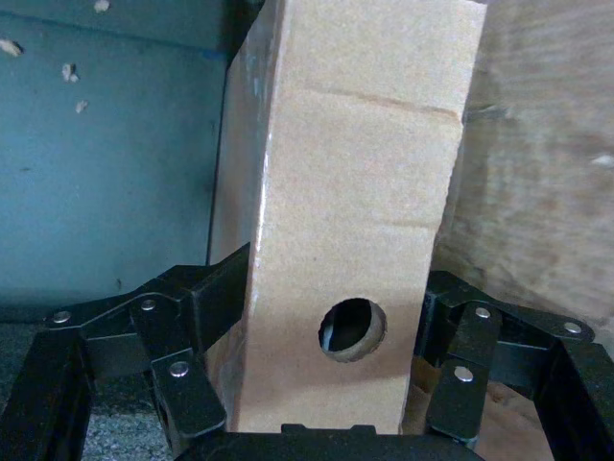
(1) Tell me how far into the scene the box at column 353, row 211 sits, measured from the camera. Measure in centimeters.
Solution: 11.9 cm
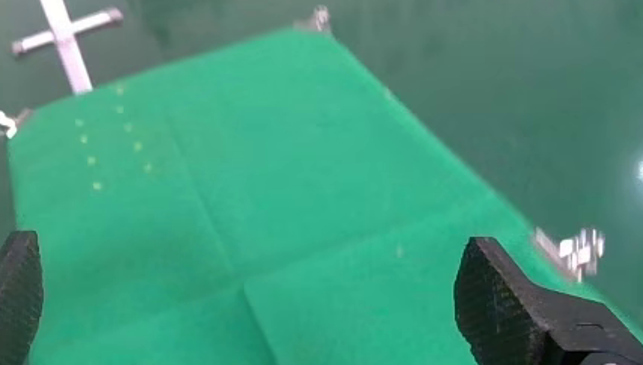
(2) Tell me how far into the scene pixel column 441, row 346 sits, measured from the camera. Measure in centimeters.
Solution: 65.7 cm
